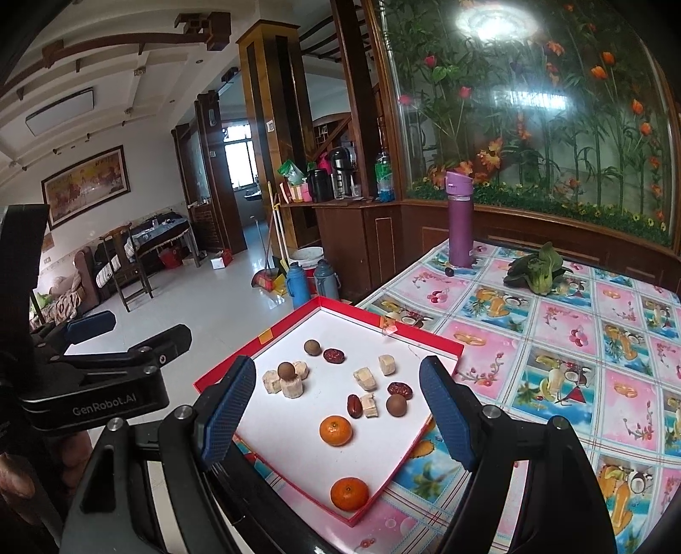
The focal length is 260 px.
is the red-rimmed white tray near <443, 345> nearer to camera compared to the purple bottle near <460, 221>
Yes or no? Yes
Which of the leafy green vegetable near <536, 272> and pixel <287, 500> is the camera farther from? The leafy green vegetable near <536, 272>
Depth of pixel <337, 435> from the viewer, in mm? Around 232 mm
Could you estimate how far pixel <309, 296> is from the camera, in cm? Around 194.4 cm
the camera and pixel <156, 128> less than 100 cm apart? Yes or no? No
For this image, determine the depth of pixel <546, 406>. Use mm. Around 219 mm
